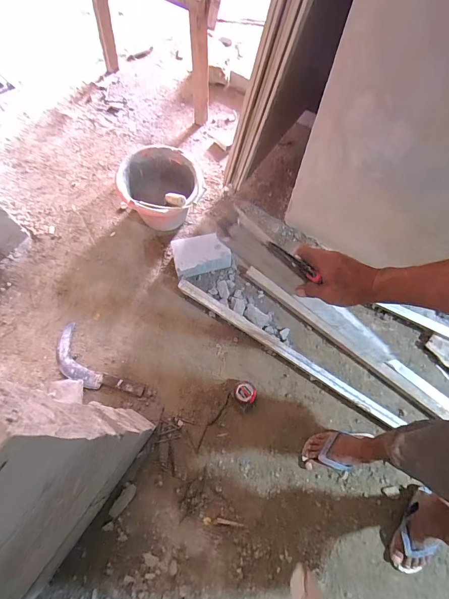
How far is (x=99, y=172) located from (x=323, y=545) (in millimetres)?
1562

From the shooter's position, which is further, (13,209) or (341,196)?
(13,209)

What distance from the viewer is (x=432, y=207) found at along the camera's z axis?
875 mm

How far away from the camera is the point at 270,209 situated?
1.358m

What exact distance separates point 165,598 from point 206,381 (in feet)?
1.902

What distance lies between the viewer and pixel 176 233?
1.310m

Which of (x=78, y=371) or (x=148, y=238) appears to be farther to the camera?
(x=148, y=238)

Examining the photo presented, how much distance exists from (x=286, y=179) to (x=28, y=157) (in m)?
1.118

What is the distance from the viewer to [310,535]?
0.953 metres

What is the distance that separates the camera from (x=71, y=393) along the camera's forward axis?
104.9 centimetres

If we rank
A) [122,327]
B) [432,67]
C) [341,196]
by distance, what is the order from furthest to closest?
[122,327] > [341,196] > [432,67]

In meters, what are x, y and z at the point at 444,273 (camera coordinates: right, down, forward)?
(0.252, -0.029, 0.380)

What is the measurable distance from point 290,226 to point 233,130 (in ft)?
1.826

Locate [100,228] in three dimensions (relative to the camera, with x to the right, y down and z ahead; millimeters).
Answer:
(-489, -280, 1307)

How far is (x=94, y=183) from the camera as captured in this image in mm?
1390

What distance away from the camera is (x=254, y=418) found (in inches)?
42.05

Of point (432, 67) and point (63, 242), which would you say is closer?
point (432, 67)

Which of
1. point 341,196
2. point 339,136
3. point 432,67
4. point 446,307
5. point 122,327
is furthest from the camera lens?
point 122,327

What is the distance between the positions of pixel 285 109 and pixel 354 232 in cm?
49.6

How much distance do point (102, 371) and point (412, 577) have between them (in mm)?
1086

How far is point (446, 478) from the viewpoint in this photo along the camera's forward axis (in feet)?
1.847

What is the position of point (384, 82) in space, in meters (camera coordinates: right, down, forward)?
(0.335, -0.454, 0.691)

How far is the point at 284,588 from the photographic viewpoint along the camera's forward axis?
902 mm
